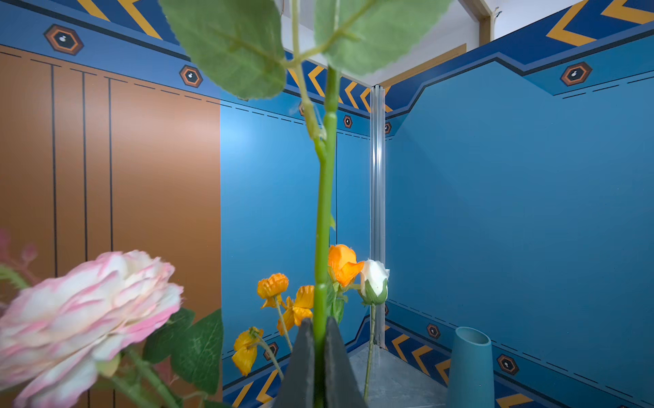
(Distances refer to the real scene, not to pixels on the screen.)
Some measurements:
distance from the spot at pixel 230,49 to the spot at pixel 468,268: 31.9 in
distance from the spot at pixel 134,61 to the spot at pixel 578,293: 41.7 in
front-most of the spot at pixel 217,324, the spot at pixel 230,49: the spot at pixel 230,49
the spot at pixel 139,35 range from camera: 18.4 in
depth of the spot at pixel 201,176: 21.3 in
front-most of the spot at pixel 468,268, the spot at pixel 578,293: the spot at pixel 578,293
viewer distance to the spot at pixel 134,61: 18.2 in
spatial distance the spot at pixel 217,324 to the spot at pixel 139,35: 23.3 in
